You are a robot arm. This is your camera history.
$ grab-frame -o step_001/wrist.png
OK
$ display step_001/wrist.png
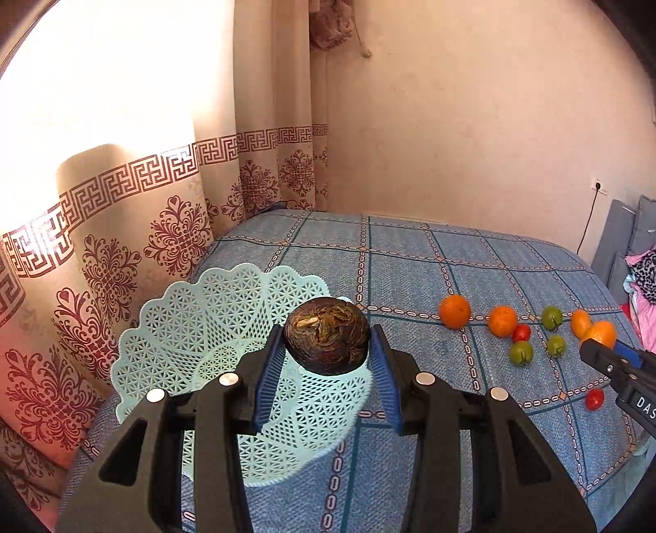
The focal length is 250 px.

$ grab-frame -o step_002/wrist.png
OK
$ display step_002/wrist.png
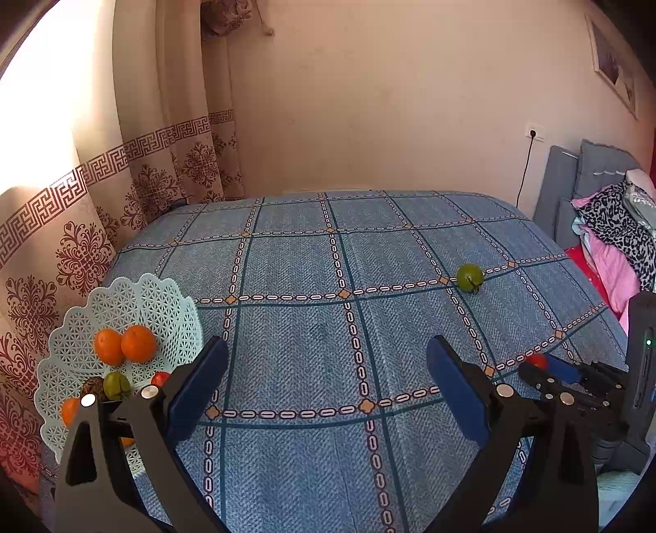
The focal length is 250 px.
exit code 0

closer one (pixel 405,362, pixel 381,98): pixel 405,362
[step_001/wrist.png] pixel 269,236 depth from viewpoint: 42.8 centimetres
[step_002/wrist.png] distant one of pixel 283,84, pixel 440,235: pixel 283,84
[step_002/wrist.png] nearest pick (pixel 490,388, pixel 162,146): pixel 490,388
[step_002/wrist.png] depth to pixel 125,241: 38.6 centimetres
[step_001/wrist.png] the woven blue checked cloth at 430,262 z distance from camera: 37.0 centimetres
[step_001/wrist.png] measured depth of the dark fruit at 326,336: 10.7 centimetres
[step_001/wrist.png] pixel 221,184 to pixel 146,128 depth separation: 18.6 centimetres
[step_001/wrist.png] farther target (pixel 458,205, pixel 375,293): pixel 458,205
